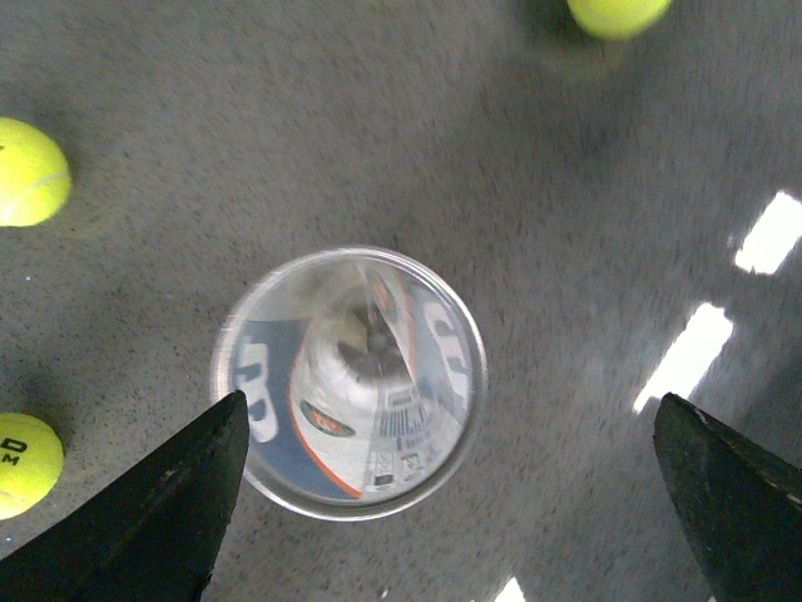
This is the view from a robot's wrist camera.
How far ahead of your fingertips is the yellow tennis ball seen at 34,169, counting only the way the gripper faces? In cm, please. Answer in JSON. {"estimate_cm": 22.8}
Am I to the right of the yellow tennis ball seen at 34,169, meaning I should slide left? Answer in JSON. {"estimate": true}
